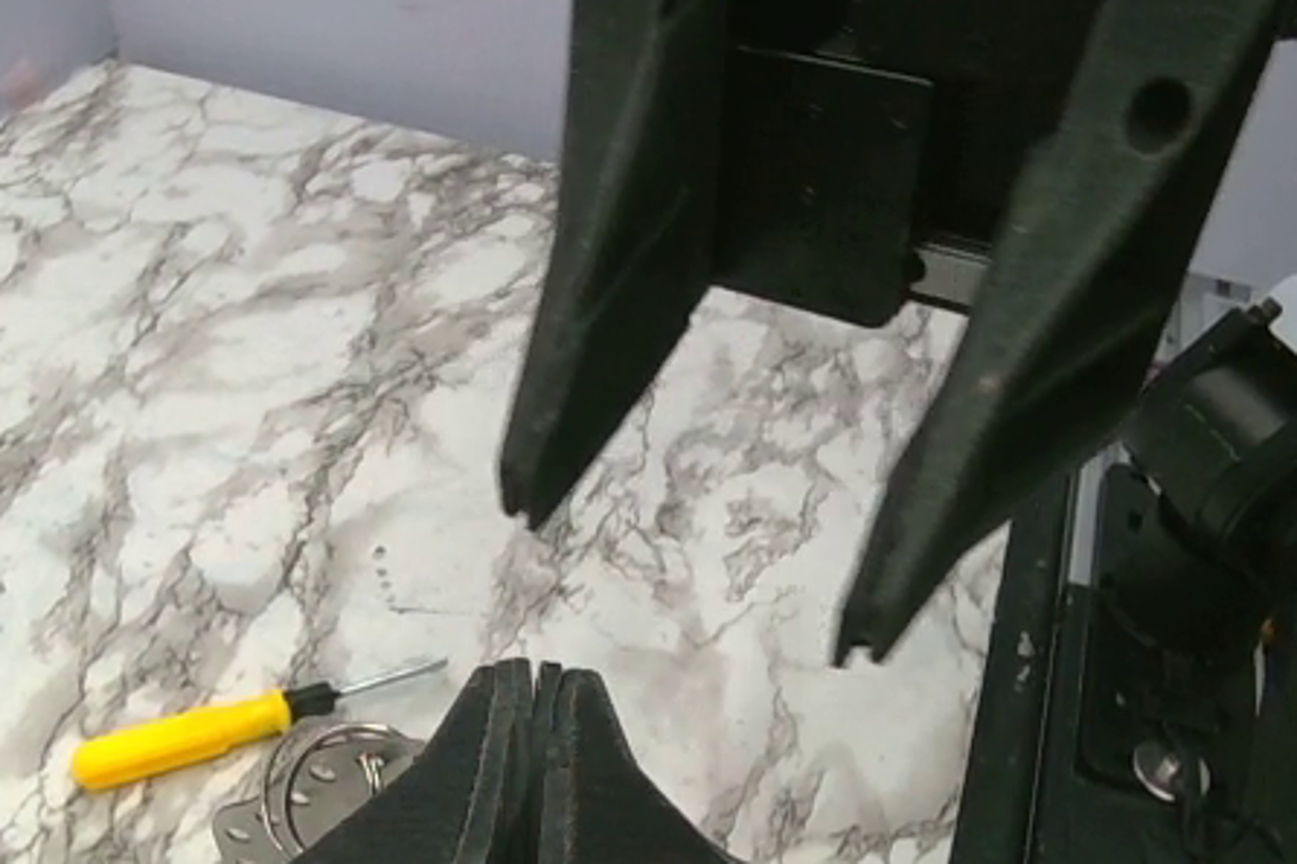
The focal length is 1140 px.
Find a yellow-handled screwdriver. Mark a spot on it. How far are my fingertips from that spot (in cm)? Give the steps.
Where the fingertips would meet: pixel (542, 697), depth ≈ 14.9 cm
Yellow-handled screwdriver: pixel (167, 743), depth ≈ 43.4 cm
Forward = object depth − fingertip depth = 43.4 − 14.9 = 28.5 cm
Right of the fingertips ≈ -15.6 cm
Down from the fingertips ≈ 5.4 cm
Distance = √(forward² + right² + down²) = √(28.5² + (-15.6)² + 5.4²) = 32.9 cm
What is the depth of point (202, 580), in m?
0.508
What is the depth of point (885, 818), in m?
0.447
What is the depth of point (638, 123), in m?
0.174
